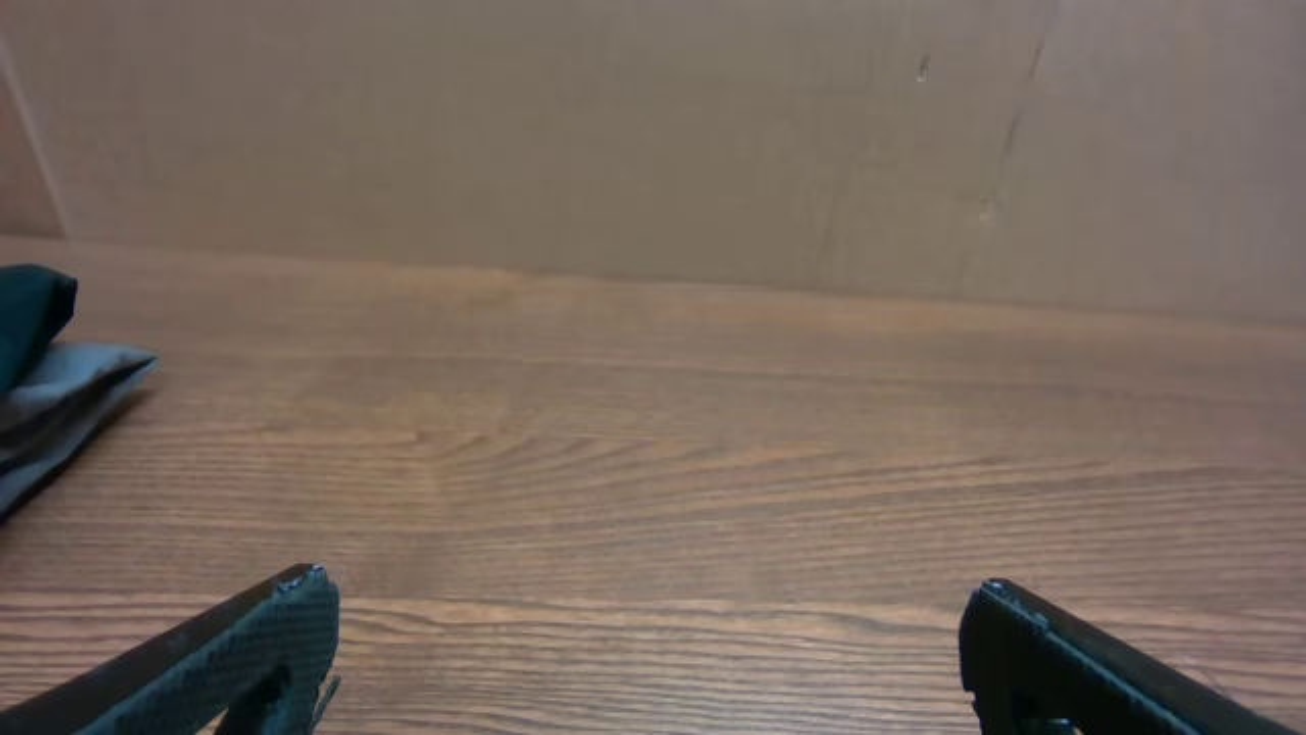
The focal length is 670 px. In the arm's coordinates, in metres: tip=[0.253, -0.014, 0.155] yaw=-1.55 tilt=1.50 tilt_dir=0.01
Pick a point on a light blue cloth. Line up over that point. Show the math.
Light blue cloth: pixel (84, 378)
Spot straight below the gripper: below the image
Offset right in the image ≈ -0.274 m
Offset up in the image ≈ 0.216 m
Image right, in the arm's axes = (cos(yaw), sin(yaw)) = (cos(-1.55), sin(-1.55)) = (0.021, -1.000)
Image up, in the arm's axes = (-sin(yaw), cos(yaw)) = (1.000, 0.021)
Move = offset right · image right + offset up · image up = -0.274 · (0.021, -1.000) + 0.216 · (1.000, 0.021) = (0.210, 0.279) m
Target = tip + move = (0.253, -0.014) + (0.210, 0.279) = (0.463, 0.265) m
Length of the move = √(0.210² + 0.279²) = 0.349 m
Already lined up (within 0.02 m)? 0.349 ≥ 0.02, so no
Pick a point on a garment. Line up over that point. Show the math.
Garment: pixel (37, 292)
Spot straight below the gripper: below the image
Offset right in the image ≈ -0.289 m
Offset up in the image ≈ 0.226 m
Image right, in the arm's axes = (cos(yaw), sin(yaw)) = (cos(-1.55), sin(-1.55)) = (0.021, -1.000)
Image up, in the arm's axes = (-sin(yaw), cos(yaw)) = (1.000, 0.021)
Move = offset right · image right + offset up · image up = -0.289 · (0.021, -1.000) + 0.226 · (1.000, 0.021) = (0.220, 0.294) m
Target = tip + move = (0.253, -0.014) + (0.220, 0.294) = (0.473, 0.280) m
Length of the move = √(0.220² + 0.294²) = 0.367 m
Already lined up (within 0.02 m)? 0.367 ≥ 0.02, so no
